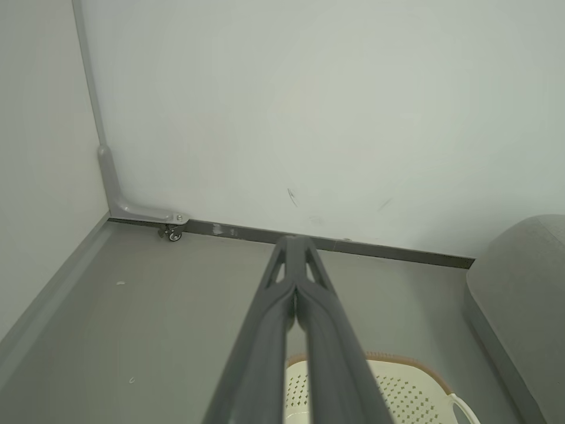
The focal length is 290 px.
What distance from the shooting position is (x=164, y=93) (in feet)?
2.41

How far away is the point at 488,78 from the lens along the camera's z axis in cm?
63.6

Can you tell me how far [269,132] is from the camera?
0.77 metres

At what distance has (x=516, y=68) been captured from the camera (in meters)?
0.62

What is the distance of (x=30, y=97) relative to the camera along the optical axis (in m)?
0.56

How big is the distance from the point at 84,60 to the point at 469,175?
1.03 metres

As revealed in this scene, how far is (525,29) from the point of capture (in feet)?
1.89

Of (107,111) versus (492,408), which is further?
(107,111)

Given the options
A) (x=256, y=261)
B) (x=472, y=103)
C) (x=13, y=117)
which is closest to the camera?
(x=13, y=117)

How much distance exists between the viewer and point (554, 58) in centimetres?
59.2

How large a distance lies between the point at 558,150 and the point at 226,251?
97.9cm

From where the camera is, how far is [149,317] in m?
0.67

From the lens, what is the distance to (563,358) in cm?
43.8

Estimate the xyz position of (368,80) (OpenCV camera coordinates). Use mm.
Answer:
(206, -312, 676)

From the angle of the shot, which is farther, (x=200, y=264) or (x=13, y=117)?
(x=200, y=264)

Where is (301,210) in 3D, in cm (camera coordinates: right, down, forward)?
(6.0, -0.3, 88.5)

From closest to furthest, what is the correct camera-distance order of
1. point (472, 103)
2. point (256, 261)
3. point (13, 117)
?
point (13, 117) < point (472, 103) < point (256, 261)

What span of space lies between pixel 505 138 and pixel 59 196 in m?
1.10

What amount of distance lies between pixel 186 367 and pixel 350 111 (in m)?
0.70

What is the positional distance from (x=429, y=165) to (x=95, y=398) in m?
0.93

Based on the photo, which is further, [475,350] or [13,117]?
[475,350]

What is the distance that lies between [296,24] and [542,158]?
0.74 meters

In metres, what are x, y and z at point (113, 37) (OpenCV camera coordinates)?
(-0.390, -0.405, 0.680)
